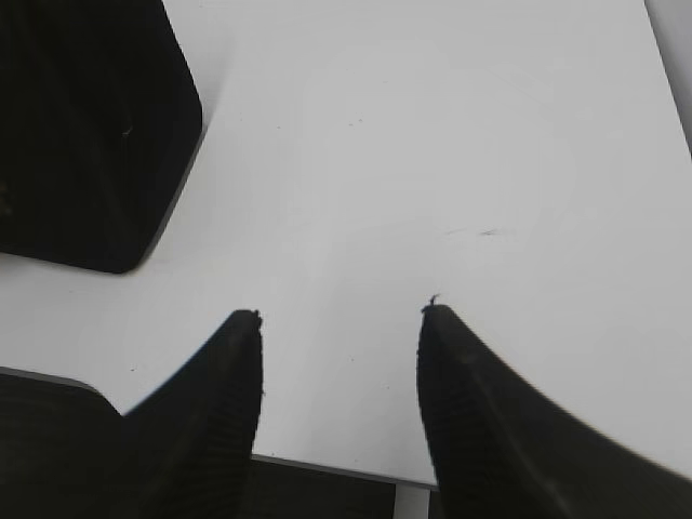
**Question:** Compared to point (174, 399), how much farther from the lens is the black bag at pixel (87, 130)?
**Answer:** 25.2 centimeters

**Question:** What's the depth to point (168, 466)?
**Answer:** 6.3 centimeters

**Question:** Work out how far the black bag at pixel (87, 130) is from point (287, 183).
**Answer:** 15.4 centimeters

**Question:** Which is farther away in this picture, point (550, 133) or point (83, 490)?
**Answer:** point (550, 133)

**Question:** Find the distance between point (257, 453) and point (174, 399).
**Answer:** 26.5 centimeters

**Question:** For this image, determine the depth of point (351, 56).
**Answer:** 53.1 centimeters

